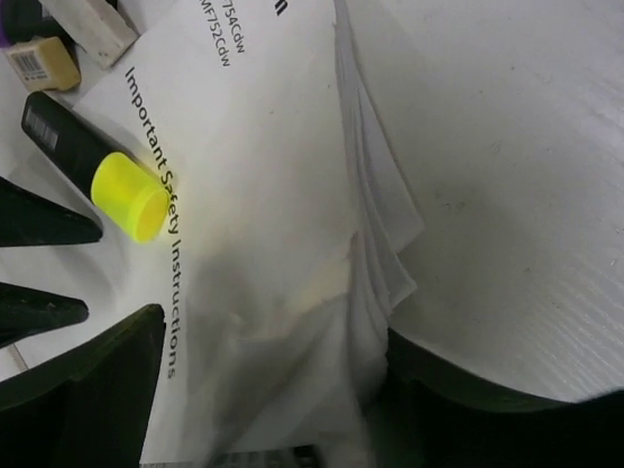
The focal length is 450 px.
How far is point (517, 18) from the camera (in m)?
0.114
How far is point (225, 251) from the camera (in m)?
0.173
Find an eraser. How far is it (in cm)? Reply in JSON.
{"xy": [44, 65], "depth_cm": 21.1}
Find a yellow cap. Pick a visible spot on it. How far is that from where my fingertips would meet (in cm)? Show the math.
Where the fingertips would meet: at (251, 312), depth ~ 14.9 cm
Yellow cap: at (126, 192), depth ~ 18.1 cm
Forward = object depth - fingertip depth = 18.1 - 14.9 = 3.2 cm
Right of the fingertips ~ -5.2 cm
Down from the fingertips ~ -4.5 cm
Straight-line distance = sqrt(forward**2 + right**2 + down**2) = sqrt(3.2**2 + (-5.2)**2 + (-4.5)**2) = 7.6 cm
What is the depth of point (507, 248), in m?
0.122
